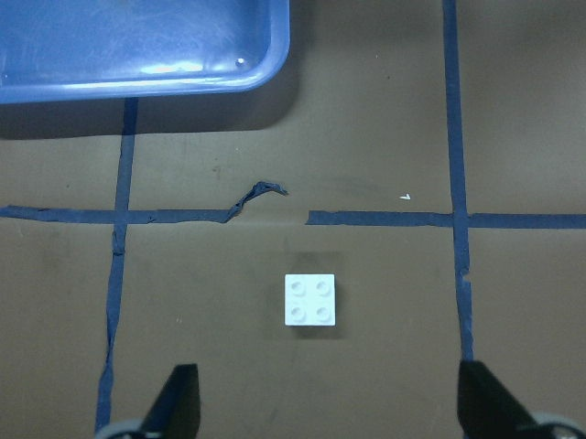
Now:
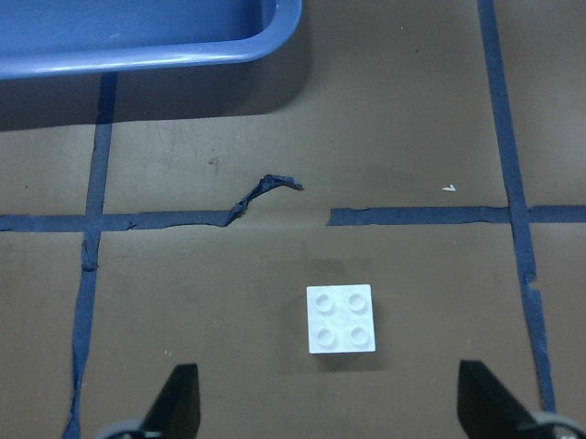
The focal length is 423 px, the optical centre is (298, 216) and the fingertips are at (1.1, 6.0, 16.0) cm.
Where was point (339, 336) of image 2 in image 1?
[308, 313]
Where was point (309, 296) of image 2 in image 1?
[286, 282]
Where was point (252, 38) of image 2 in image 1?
[249, 72]
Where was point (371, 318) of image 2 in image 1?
[333, 300]
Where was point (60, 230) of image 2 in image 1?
[95, 222]
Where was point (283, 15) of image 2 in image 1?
[274, 51]
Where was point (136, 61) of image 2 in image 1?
[154, 89]
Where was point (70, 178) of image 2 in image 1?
[102, 180]
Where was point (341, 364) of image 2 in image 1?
[311, 333]
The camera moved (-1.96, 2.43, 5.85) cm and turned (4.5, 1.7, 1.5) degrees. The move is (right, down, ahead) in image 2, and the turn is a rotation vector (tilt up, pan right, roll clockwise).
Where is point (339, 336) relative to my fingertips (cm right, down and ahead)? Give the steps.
Same point in image 1: (308, 313)
Lens distortion: small
Without the rotation = (308, 313) rotated by (-4.5, -1.7, -1.5) degrees = (299, 349)
Shift in x = 299 - 339 = -40 px
Pixels from centre = 299 - 298 = 1 px
Depth = (focal length * move right - pixels from centre * move ahead) / shift = (423 * (-1.96) - 1 * 5.85) / (-40) = (-829.08 - 5.85) / (-40) = -834.93 / (-40) = 20.9 cm
Right of the camera = (x - centre x) * depth / focal length = (339 - 298) * 20.9 / 423 = 2.0 cm
Down from the camera = (y - centre y) * depth / focal length = (336 - 216) * 20.9 / 423 = 5.9 cm
Offset = (right, down, depth) - fingertips = (2.0, 5.9, 20.9) - (1.1, 6.0, 16.0) = (0.9, -0.1, 4.9) cm
Would closing now pinch that exact spot? no
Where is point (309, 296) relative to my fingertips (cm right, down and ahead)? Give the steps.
Same point in image 1: (286, 282)
Lens distortion: small
Without the rotation = (286, 282) rotated by (-4.5, -1.7, -1.5) degrees = (275, 317)
Shift in x = 275 - 309 = -34 px
Pixels from centre = 275 - 298 = -23 px
Depth = (focal length * move right - pixels from centre * move ahead) / shift = (423 * (-1.96) - (-23) * 5.85) / (-34) = (-829.08 - (-134.55)) / (-34) = -694.53 / (-34) = 20.4 cm
Right of the camera = (x - centre x) * depth / focal length = (309 - 298) * 20.4 / 423 = 0.5 cm
Down from the camera = (y - centre y) * depth / focal length = (296 - 216) * 20.4 / 423 = 3.9 cm
Offset = (right, down, depth) - fingertips = (0.5, 3.9, 20.4) - (1.1, 6.0, 16.0) = (-0.6, -2.1, 4.4) cm
Would closing now pinch that exact spot? no
